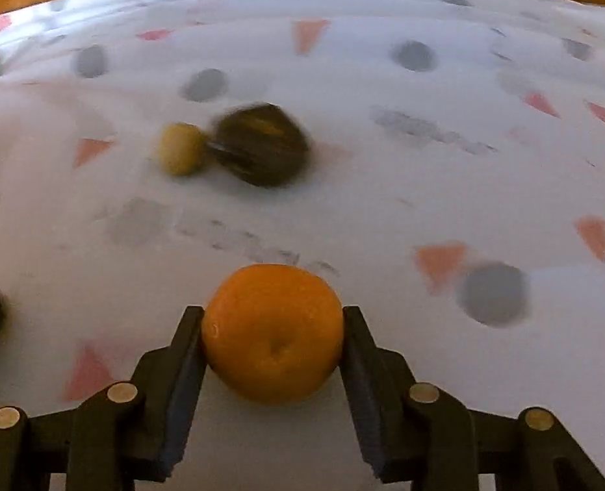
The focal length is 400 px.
From the camera's point of view, how much farther is the spot at (327,9) than the spot at (242,226) (m)?
0.126 meters
From the camera's point of view, how much farther is the spot at (123,12) than the spot at (401,184) (m)?
0.142 meters
From the camera's point of view, how much farther is the spot at (382,193) than the spot at (332,283) (m)?
0.027 meters
